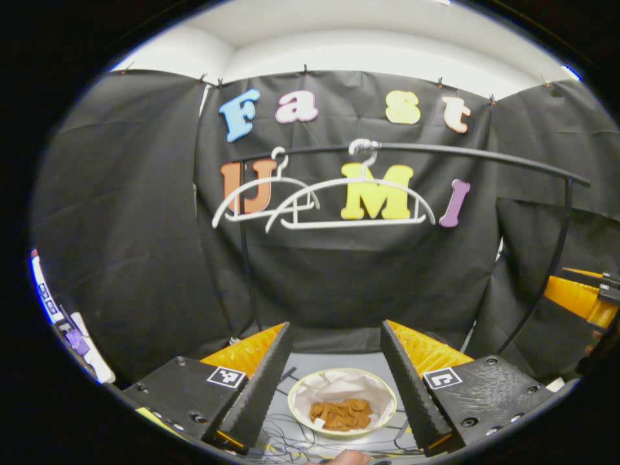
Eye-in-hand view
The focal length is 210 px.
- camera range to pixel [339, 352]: 119.4 cm
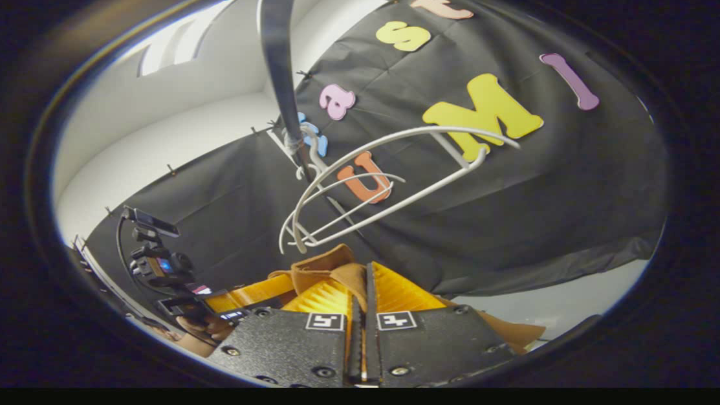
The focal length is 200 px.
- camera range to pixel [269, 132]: 94.1 cm
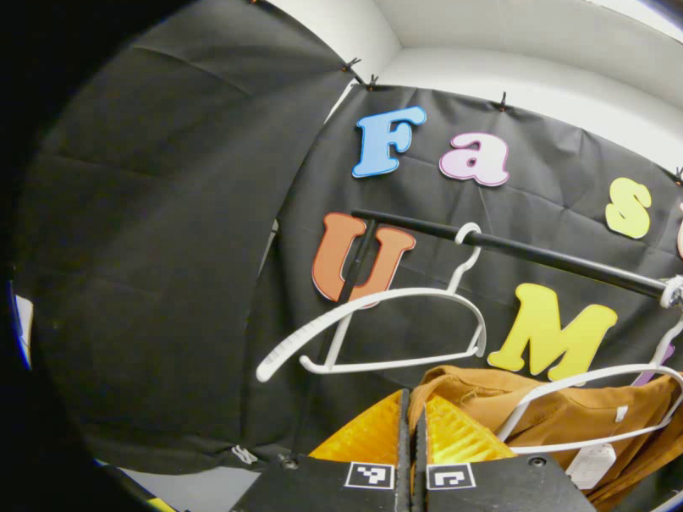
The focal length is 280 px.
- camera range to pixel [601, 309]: 48.3 cm
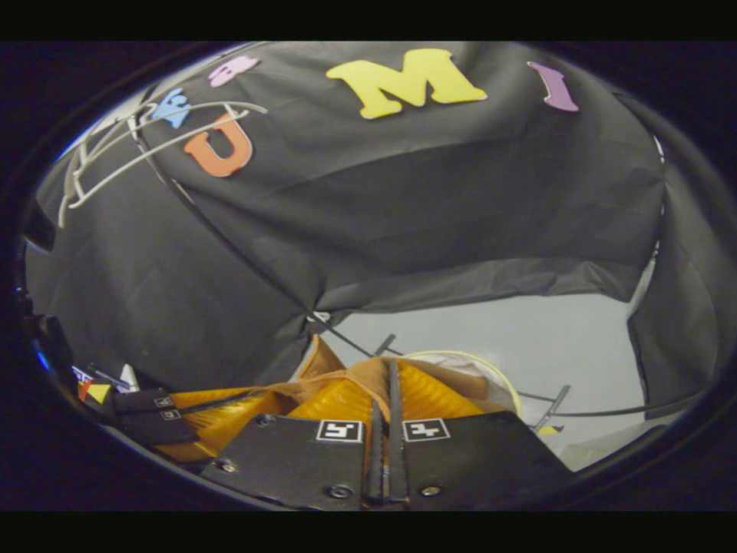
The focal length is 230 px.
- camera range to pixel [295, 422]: 6.7 cm
